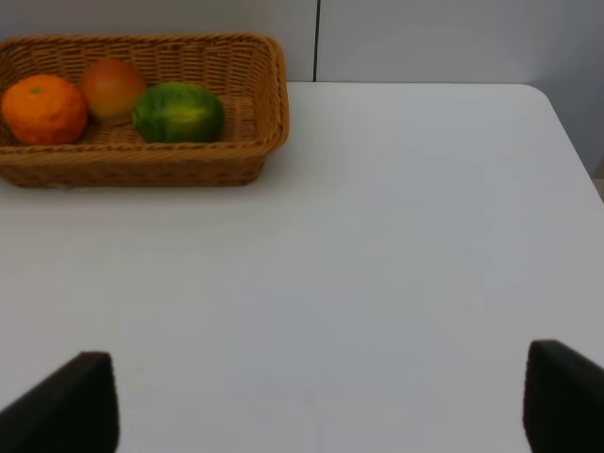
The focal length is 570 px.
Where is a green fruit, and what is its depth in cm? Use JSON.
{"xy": [173, 112], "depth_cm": 52.0}
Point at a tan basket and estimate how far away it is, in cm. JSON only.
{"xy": [240, 66], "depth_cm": 63.0}
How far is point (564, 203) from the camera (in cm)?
54.2
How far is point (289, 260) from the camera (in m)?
0.484
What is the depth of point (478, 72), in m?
0.676
